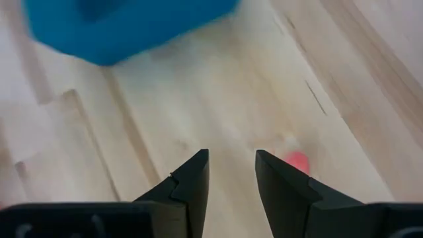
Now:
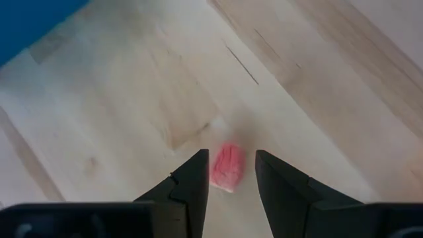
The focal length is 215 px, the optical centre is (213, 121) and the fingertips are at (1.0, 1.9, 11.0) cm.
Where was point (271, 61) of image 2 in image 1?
[338, 99]
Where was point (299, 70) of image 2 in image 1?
[359, 110]
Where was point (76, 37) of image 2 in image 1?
[188, 49]
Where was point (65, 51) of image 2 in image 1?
[177, 58]
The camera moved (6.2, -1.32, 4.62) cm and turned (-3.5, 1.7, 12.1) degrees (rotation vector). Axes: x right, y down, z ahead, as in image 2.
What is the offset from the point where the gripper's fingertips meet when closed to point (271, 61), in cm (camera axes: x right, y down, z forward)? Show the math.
Match in image 1: (338, 99)
Lens distortion: small
Without the rotation = (338, 99) rotated by (3.5, -1.7, -12.1) degrees = (322, 61)
Disparity in x = 322 - 271 = 51 px
Pixels from centre = 322 - 213 = 109 px
Depth = (focal length * move right - pixels from centre * move ahead) / disparity = (215 * 6.2 - 109 * 4.62) / 51 = (1333 - 503.58) / 51 = 829.42 / 51 = 16.3 cm
Right of the camera = (x - centre x) * depth / focal length = (271 - 213) * 16.3 / 215 = 4.4 cm
Down from the camera = (y - centre y) * depth / focal length = (61 - 121) * 16.3 / 215 = -4.5 cm
From the fingertips = (right, down, depth) - fingertips = (4.4, -4.5, 16.3) - (1.0, 1.9, 11.0) = (3.4, -6.4, 5.3) cm
Between the fingers? no
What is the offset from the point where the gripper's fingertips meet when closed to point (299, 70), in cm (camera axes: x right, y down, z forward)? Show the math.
Match in image 1: (359, 110)
Lens distortion: small
Without the rotation = (359, 110) rotated by (3.5, -1.7, -12.1) degrees = (344, 68)
Disparity in x = 344 - 299 = 45 px
Pixels from centre = 344 - 213 = 131 px
Depth = (focal length * move right - pixels from centre * move ahead) / disparity = (215 * 6.2 - 131 * 4.62) / 45 = (1333 - 605.22) / 45 = 727.78 / 45 = 16.2 cm
Right of the camera = (x - centre x) * depth / focal length = (299 - 213) * 16.2 / 215 = 6.5 cm
Down from the camera = (y - centre y) * depth / focal length = (70 - 121) * 16.2 / 215 = -3.8 cm
From the fingertips = (right, down, depth) - fingertips = (6.5, -3.8, 16.2) - (1.0, 1.9, 11.0) = (5.5, -5.7, 5.2) cm
Between the fingers? no
